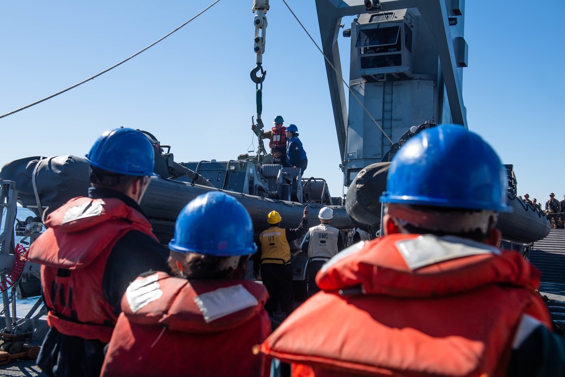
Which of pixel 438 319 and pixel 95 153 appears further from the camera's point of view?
pixel 95 153

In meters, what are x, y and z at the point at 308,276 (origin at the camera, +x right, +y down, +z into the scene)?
(0.38, 1.28, 7.16)

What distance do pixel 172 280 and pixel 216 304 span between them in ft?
0.70

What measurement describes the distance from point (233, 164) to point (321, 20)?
851cm

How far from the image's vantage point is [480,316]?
0.97 metres

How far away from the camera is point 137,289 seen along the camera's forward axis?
1539 millimetres

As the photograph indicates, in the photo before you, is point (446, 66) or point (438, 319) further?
point (446, 66)

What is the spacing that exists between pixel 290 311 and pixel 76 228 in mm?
5048

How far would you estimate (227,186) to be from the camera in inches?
361

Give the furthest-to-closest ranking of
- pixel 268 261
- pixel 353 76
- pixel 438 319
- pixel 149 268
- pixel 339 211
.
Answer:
pixel 353 76 > pixel 339 211 > pixel 268 261 > pixel 149 268 > pixel 438 319

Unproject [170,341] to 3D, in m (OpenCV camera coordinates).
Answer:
(-0.32, 0.44, 1.40)

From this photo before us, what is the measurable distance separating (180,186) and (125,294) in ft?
15.7

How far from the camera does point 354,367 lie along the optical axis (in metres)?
0.99

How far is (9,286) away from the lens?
479 cm

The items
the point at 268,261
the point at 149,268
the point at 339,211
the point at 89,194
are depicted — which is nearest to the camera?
the point at 149,268

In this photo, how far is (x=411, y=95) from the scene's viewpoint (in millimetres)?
15609

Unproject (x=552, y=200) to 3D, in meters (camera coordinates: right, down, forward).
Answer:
(11.45, 0.50, 20.89)

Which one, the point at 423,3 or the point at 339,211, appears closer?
the point at 339,211

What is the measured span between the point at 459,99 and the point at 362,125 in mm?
3125

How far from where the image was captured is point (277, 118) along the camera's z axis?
12.4m

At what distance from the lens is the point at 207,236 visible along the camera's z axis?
1.59 meters

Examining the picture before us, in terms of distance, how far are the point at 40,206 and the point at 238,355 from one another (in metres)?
4.07

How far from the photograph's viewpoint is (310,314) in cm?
112
